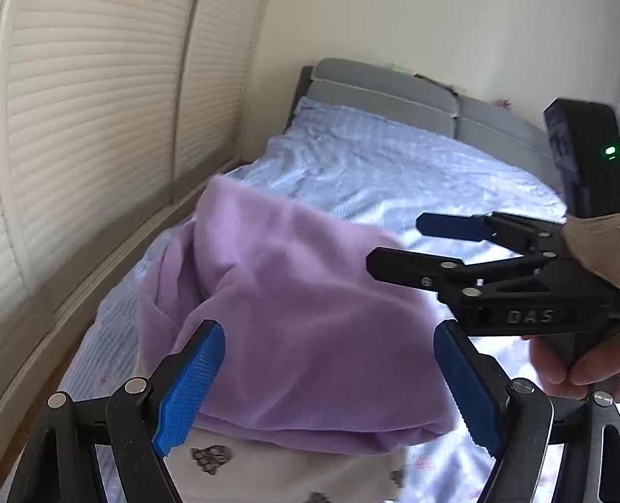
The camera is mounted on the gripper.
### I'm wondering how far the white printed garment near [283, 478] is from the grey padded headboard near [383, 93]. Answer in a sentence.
The distance is about 184.0 cm.

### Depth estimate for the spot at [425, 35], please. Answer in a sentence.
It's roughly 158.1 cm from the lens.

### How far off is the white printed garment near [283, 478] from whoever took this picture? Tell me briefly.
13.7 cm, roughly.

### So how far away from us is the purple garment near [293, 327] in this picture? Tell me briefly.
13.9 cm.

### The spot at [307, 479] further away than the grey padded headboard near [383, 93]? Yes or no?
No.

